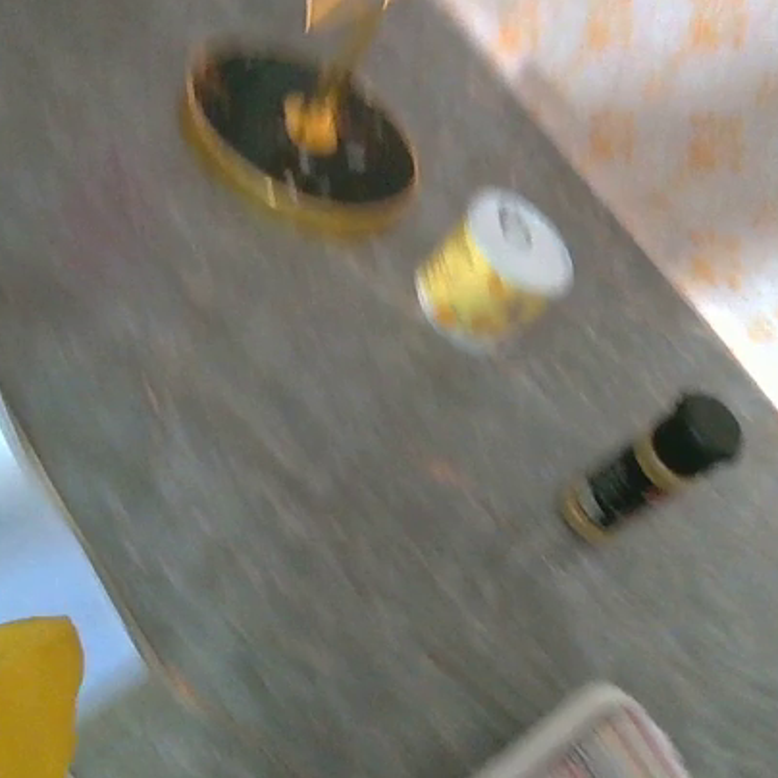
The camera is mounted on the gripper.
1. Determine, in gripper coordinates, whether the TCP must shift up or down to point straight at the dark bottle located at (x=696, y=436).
It's down in the gripper's frame.
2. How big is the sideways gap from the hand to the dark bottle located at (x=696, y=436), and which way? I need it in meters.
Looks like 0.122 meters right.
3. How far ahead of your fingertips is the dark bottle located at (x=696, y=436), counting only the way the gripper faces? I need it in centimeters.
About 24.2 centimeters, forward only.
